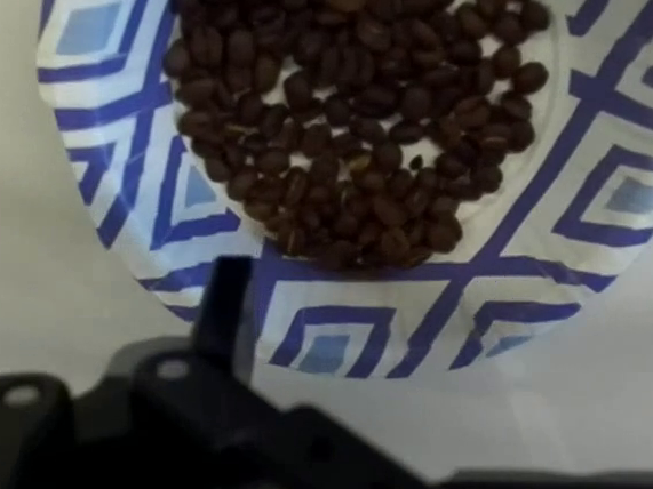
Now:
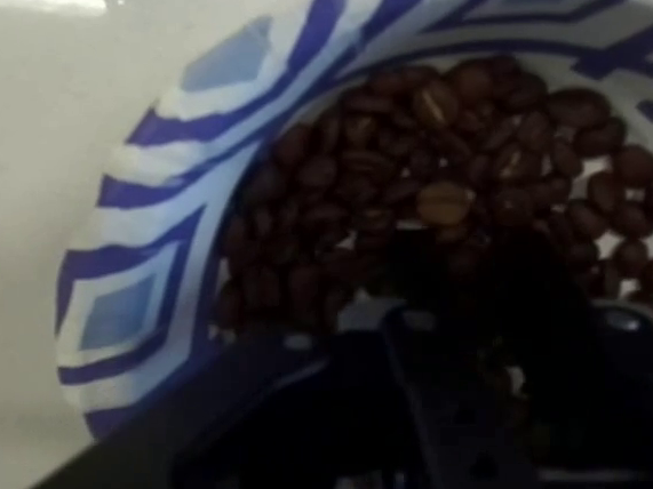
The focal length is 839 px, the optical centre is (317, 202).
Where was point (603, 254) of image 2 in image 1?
[484, 53]
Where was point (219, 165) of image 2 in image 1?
out of view
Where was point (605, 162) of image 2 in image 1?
out of view
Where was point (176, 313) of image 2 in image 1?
[135, 47]
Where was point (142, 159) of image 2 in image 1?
out of view
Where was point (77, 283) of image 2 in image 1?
out of view
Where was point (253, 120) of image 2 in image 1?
out of view
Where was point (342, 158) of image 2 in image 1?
out of view
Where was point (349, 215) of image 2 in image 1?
out of view
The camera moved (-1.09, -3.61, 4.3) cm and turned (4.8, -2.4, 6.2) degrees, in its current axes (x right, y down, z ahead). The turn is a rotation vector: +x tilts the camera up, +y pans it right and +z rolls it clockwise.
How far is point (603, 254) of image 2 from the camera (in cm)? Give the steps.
In image 1: (484, 53)
Lens distortion: small
Corrected for the turn = (484, 53) rotated by (-4.8, 2.4, -6.2) degrees = (505, 105)
Shift in y = 105 − 254 = -149 px
Pixels from centre = 105 − 202 = -97 px
Depth = (focal length × move down − pixels from centre × move ahead) / shift = (839 × (-3.61) − (-97) × 4.3) / (-149) = (-3028.79 − (-417.1)) / (-149) = -2611.69 / (-149) = 17.5 cm
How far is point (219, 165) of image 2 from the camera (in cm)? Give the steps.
In image 1: out of view, so can't triangulate
Depth ≈ 14.3 cm
